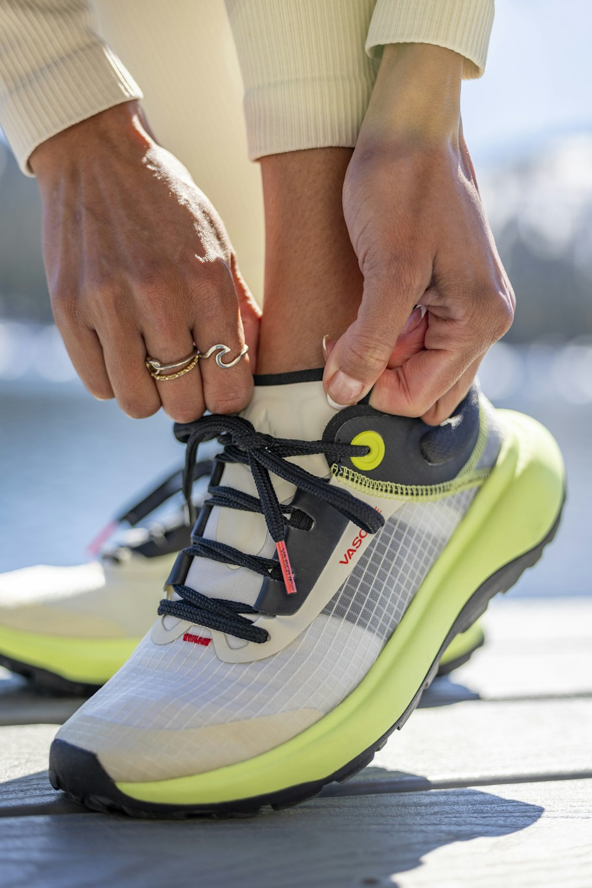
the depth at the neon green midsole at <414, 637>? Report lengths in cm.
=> approx. 56.0 centimetres
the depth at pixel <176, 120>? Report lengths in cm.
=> approx. 72.5 centimetres
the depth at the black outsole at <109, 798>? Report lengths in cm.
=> approx. 46.7 centimetres
